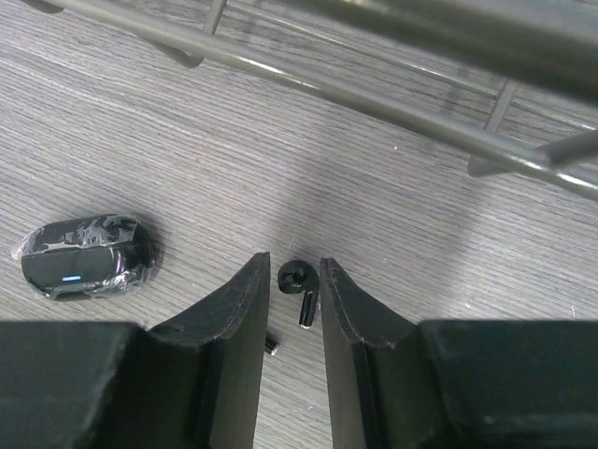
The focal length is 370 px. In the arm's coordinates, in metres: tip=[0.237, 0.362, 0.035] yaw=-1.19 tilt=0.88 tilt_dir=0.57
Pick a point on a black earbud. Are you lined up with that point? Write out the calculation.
Black earbud: pixel (297, 276)
Spot straight below the gripper: (298, 265)
Error right in the picture: about -0.001 m
Error up in the picture: about -0.005 m
Picture right, in the arm's axes = (cos(yaw), sin(yaw)) = (cos(-1.19), sin(-1.19)) = (0.372, -0.928)
Picture up, in the arm's axes = (-sin(yaw), cos(yaw)) = (0.928, 0.372)
Move = error right * picture right + error up * picture up = -0.001 * (0.372, -0.928) + (-0.005) * (0.928, 0.372) = (-0.005, -0.001) m
New position = tip + move = (0.237, 0.362) + (-0.005, -0.001) = (0.232, 0.361) m
Length of the move = sqrt((-0.005)^2 + (-0.001)^2) = 0.005 m
Lined up (within 0.02 m)? 0.005 < 0.02, so yes
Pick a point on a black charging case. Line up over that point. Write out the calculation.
Black charging case: pixel (103, 254)
Spot straight below the gripper: (298, 265)
Error right in the picture: about -0.085 m
Error up in the picture: about 0.004 m
Picture right, in the arm's axes = (cos(yaw), sin(yaw)) = (cos(-1.19), sin(-1.19)) = (0.372, -0.928)
Picture up, in the arm's axes = (-sin(yaw), cos(yaw)) = (0.928, 0.372)
Move = error right * picture right + error up * picture up = -0.085 * (0.372, -0.928) + 0.004 * (0.928, 0.372) = (-0.028, 0.080) m
New position = tip + move = (0.237, 0.362) + (-0.028, 0.080) = (0.209, 0.442) m
Length of the move = sqrt((-0.028)^2 + 0.080^2) = 0.085 m
Lined up before the move (within 0.02 m)? 0.085 >= 0.02, so no
